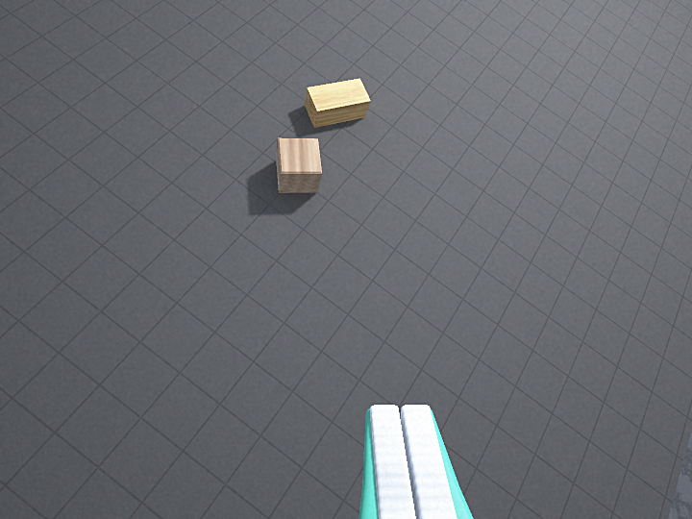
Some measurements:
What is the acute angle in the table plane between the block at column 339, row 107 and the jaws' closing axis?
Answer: 21°.
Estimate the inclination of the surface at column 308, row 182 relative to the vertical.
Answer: 0°.
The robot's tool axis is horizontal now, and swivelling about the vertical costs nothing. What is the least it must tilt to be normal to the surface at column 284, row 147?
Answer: 89°.
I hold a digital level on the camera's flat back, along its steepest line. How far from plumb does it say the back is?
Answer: 67°.
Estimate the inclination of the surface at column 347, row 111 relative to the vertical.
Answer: 0°.
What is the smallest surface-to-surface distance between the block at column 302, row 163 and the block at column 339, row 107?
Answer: 38 mm.
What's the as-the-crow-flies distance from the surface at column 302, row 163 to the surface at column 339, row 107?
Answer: 84 mm.
